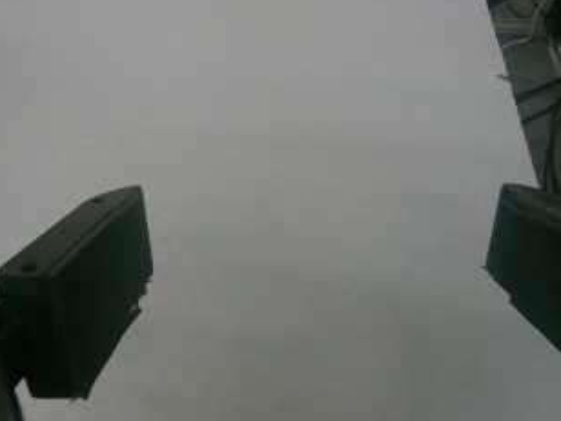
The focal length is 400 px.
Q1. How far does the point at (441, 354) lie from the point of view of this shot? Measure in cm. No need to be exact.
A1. 13 cm

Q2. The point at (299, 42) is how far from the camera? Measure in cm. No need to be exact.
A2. 21 cm

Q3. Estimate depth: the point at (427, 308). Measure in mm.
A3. 137 mm

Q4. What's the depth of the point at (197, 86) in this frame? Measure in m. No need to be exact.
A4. 0.20 m

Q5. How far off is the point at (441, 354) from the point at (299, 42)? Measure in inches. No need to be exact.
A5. 7 in

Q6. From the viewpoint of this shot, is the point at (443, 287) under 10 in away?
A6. yes

